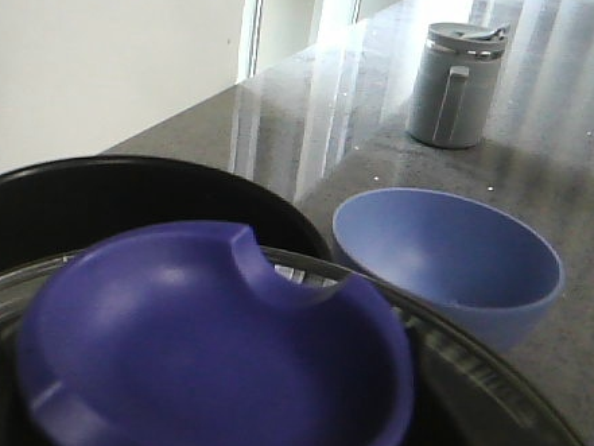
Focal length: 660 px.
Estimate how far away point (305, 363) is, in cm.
11.2
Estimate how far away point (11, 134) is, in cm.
55.1
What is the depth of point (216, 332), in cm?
11.8
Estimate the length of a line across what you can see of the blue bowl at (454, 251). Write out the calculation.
Physical size ~ 14.9 cm
Edges: (351, 197), (548, 307)
Size in pixels = sqrt((548 - 351)**2 + (307 - 197)**2) = 226 px
